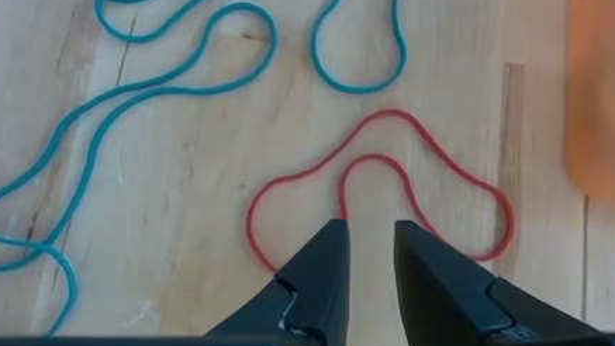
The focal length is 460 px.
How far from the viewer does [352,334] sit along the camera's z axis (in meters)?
0.183

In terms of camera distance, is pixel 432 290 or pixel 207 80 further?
pixel 207 80

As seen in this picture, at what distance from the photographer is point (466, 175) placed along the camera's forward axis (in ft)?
0.649

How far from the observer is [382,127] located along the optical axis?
0.650 ft

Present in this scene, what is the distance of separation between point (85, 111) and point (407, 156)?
13.2 centimetres

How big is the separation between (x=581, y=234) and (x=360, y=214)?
103mm

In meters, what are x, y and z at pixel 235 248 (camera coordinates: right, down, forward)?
(-0.028, 0.030, 0.184)

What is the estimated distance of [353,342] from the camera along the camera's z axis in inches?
7.20

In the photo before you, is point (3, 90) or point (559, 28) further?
point (559, 28)

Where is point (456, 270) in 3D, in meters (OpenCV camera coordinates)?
(0.026, 0.017, 0.078)

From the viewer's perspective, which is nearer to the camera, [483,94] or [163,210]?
[163,210]

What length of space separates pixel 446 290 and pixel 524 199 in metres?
0.148

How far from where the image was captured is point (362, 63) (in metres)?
0.202

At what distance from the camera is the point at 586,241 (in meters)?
0.200

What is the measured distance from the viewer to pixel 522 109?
0.678 ft

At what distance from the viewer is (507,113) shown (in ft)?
0.674

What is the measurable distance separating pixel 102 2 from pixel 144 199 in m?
0.084

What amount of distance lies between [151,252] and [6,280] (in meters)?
0.051

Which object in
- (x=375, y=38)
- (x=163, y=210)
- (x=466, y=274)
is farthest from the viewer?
(x=375, y=38)

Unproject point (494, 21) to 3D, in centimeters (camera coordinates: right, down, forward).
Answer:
(9.0, -7.2, 21.2)

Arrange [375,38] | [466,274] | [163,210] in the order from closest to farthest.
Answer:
[466,274], [163,210], [375,38]

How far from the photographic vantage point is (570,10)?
0.216 m
